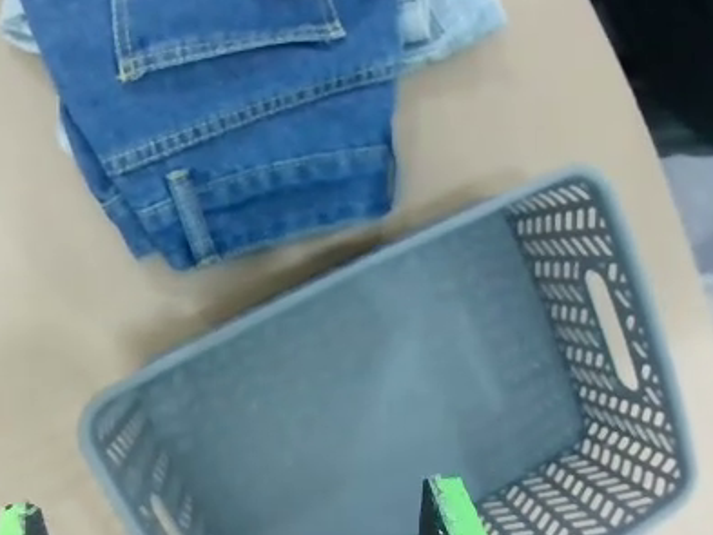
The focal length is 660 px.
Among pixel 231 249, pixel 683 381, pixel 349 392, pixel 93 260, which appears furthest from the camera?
pixel 683 381

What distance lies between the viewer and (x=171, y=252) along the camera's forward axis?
1.199 ft

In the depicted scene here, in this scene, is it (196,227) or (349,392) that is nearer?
(196,227)

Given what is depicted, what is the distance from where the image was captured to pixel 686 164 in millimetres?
1497

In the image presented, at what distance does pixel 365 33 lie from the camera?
0.39 meters

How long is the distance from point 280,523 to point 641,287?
0.931 feet

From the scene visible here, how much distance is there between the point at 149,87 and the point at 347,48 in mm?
118

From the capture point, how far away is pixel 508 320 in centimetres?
45.9

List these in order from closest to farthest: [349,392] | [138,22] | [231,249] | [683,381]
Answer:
[138,22]
[231,249]
[349,392]
[683,381]

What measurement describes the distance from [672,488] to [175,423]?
326 millimetres

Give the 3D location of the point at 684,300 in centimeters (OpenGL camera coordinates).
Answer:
(26.9, -2.1, -49.5)

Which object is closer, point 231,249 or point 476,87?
point 231,249

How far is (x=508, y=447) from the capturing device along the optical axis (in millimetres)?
462

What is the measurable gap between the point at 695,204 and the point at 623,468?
1.32 m

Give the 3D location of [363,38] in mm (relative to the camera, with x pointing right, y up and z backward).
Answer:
(4, 139, -386)

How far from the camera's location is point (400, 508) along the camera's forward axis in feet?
1.47

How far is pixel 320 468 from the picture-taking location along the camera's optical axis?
0.43 metres

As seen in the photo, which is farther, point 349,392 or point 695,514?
point 695,514

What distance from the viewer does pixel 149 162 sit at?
353mm

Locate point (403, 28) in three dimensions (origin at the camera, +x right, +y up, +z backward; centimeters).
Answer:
(3.0, 15.5, -40.7)

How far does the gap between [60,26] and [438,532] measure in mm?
329

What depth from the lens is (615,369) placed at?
400 millimetres

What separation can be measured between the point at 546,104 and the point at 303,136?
192 mm
